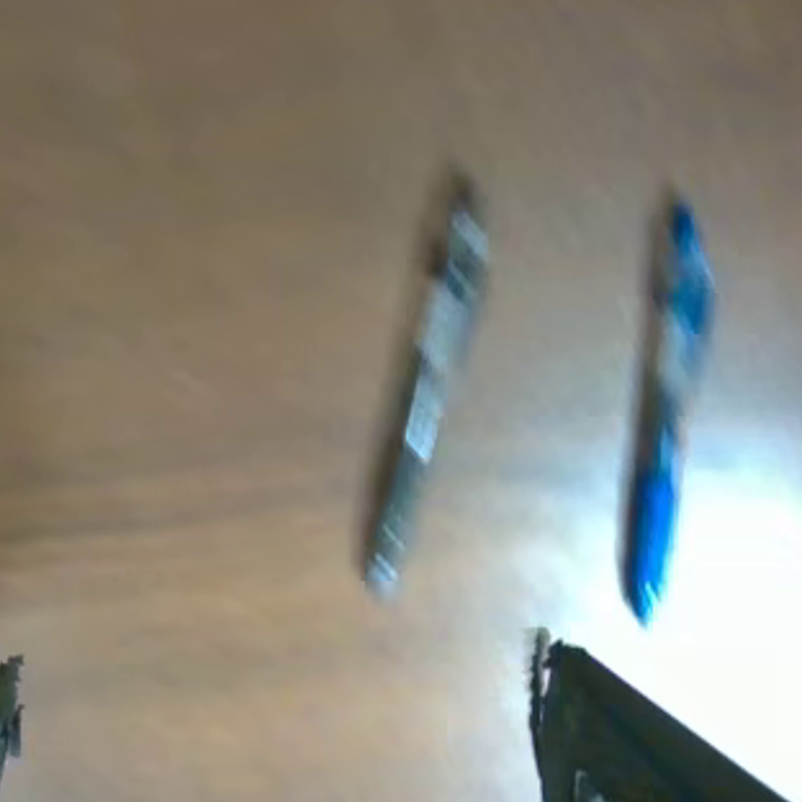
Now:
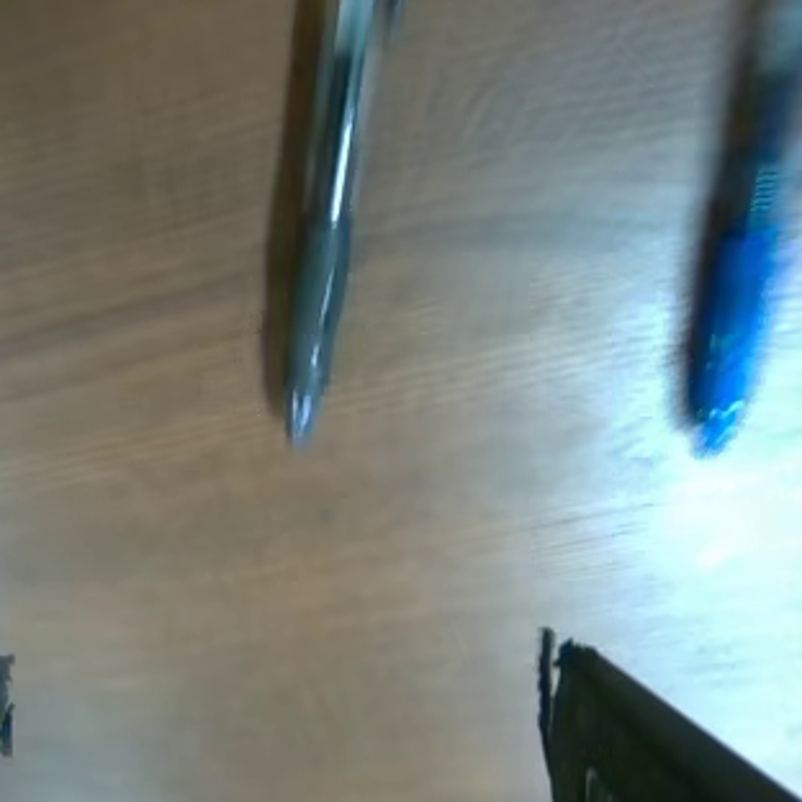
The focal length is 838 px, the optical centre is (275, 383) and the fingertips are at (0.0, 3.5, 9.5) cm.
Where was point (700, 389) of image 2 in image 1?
[635, 576]
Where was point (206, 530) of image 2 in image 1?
[300, 656]
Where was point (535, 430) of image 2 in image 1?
[528, 600]
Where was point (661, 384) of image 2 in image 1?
[611, 572]
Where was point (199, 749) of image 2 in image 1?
out of view
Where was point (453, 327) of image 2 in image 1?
[477, 531]
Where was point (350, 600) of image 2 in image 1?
[395, 719]
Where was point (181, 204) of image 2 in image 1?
[321, 441]
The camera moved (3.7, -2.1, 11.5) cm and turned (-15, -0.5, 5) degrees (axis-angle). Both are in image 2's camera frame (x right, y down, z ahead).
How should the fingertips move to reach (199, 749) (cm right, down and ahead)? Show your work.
Same point in image 1: out of view, so can't triangulate
Estimated depth ≈ 26.6 cm
Right of the camera = (x − centre x) × depth ÷ focal length = (199 − 275) × 26.6 ÷ 838 = -2.4 cm
Down from the camera = (y − centre y) × depth ÷ focal length = (749 − 383) × 26.6 ÷ 838 = 11.6 cm
From the fingertips = (right, down, depth) − fingertips = (-2.4, 11.6, 26.6) − (0.0, 3.5, 9.5) = (-2.4, 8.1, 17.1) cm
Between the fingers? no
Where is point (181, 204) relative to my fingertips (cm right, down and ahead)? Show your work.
Same point in image 1: (321, 441)
Lens distortion: small
Corrected for the turn = (321, 441) rotated by (15, 0.5, -5) degrees = (324, 215)
Parallax in x = 324 − 181 = 143 px
Pixels from centre = 324 − 275 = 49 px
Depth = (focal length × move right − pixels from centre × move ahead) ÷ parallax = (838 × 3.7 − 49 × 11.5) ÷ 143 = (3100.6 − 563.5) ÷ 143 = 2537.1 ÷ 143 = 17.7 cm
Right of the camera = (x − centre x) × depth ÷ focal length = (181 − 275) × 17.7 ÷ 838 = -2.0 cm
Down from the camera = (y − centre y) × depth ÷ focal length = (204 − 383) × 17.7 ÷ 838 = -3.8 cm
From the fingertips = (right, down, depth) − fingertips = (-2.0, -3.8, 17.7) − (0.0, 3.5, 9.5) = (-2.0, -7.3, 8.2) cm
Between the fingers? no
